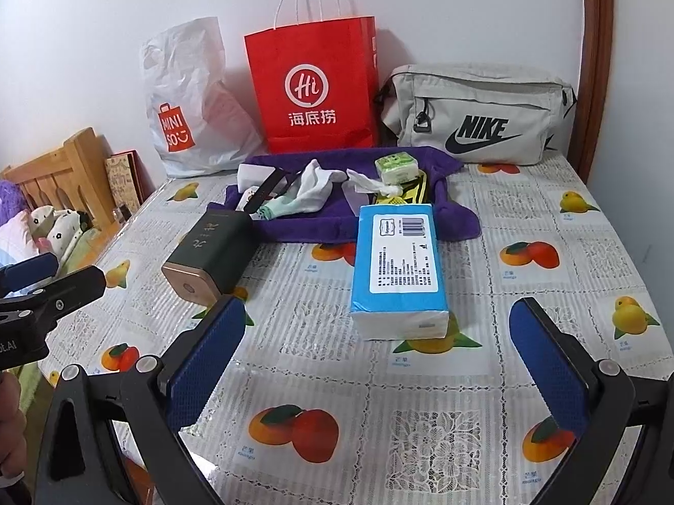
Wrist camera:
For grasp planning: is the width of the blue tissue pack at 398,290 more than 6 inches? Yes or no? No
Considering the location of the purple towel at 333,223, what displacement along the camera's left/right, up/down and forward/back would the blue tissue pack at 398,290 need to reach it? 3.0 inches to the left, 2.2 inches up and 4.9 inches forward
